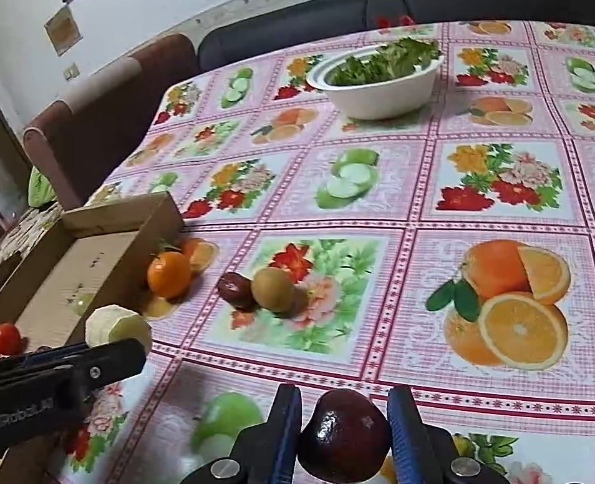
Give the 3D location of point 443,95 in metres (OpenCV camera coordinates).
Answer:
(0.160, -0.172, 0.395)

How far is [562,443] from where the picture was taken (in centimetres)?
11.3

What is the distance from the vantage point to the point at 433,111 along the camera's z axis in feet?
1.204

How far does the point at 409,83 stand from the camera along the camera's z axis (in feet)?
1.091

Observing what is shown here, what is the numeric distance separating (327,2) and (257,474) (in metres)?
1.674

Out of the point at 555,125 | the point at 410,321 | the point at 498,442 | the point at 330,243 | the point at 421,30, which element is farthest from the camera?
the point at 421,30

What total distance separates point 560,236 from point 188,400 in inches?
9.55

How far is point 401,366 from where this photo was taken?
17.2 centimetres

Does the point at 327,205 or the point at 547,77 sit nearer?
the point at 327,205

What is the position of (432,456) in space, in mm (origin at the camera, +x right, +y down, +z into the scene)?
(31, 49, 75)

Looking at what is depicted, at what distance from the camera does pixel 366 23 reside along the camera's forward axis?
128.5cm

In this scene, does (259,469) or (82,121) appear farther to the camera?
(82,121)

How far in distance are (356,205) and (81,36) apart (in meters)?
2.571

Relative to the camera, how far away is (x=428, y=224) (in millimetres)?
244

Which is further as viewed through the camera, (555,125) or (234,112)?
(234,112)

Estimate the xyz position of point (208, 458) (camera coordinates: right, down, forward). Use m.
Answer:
(-0.048, 0.105, 0.166)

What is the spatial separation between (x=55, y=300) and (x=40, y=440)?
179mm

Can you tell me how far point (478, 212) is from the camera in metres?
0.237

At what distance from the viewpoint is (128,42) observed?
1.902m

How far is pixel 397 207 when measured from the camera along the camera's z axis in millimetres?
267

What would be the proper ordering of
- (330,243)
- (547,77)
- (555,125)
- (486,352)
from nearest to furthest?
1. (486,352)
2. (330,243)
3. (555,125)
4. (547,77)

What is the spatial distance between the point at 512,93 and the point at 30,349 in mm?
559

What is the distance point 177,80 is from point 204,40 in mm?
235
